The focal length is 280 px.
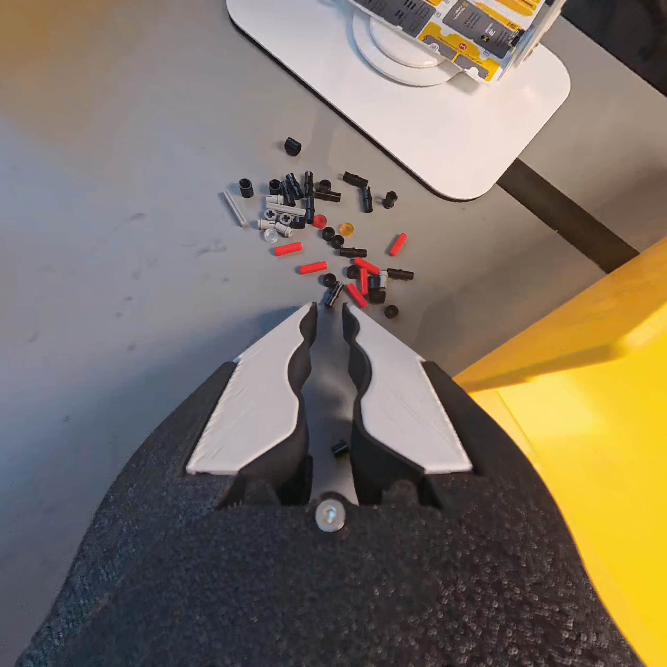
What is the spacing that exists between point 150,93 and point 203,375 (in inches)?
7.09

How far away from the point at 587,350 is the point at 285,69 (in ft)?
0.789

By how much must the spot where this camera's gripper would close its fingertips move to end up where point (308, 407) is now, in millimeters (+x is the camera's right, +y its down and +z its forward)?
(-14, 55, -1)

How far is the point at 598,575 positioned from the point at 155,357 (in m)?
0.264

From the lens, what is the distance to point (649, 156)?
0.216 m

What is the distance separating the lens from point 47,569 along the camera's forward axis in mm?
125

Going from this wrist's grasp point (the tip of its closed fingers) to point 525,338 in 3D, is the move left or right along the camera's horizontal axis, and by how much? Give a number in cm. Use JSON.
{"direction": "right", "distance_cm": 9.2}

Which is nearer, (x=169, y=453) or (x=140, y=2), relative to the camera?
(x=169, y=453)

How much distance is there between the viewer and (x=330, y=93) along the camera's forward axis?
18.7 cm

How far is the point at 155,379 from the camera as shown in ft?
0.477

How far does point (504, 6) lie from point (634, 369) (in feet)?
0.960

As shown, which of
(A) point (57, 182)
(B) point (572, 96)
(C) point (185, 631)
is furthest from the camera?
(B) point (572, 96)

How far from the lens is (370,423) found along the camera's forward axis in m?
0.074

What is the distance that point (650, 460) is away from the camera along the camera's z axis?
0.543ft

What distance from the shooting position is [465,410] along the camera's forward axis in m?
0.078

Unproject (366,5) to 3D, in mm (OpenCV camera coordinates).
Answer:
(23, -227, 193)

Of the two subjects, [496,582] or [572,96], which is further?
[572,96]

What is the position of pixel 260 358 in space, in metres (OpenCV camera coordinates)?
(-0.025, 0.009, 0.096)

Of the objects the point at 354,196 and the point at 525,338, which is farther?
the point at 354,196

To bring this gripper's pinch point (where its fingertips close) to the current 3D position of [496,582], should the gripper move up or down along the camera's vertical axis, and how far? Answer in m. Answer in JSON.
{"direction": "down", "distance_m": 0.053}

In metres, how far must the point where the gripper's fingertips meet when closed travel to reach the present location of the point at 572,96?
0.261

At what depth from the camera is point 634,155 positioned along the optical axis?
215 mm

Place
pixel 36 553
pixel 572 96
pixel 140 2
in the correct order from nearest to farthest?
pixel 36 553
pixel 140 2
pixel 572 96

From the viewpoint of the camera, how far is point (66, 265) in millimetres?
150

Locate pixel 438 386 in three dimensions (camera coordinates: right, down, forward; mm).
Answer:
(32, 16, 85)

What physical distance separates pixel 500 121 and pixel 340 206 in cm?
13.8

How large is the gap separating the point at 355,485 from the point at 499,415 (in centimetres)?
9.1
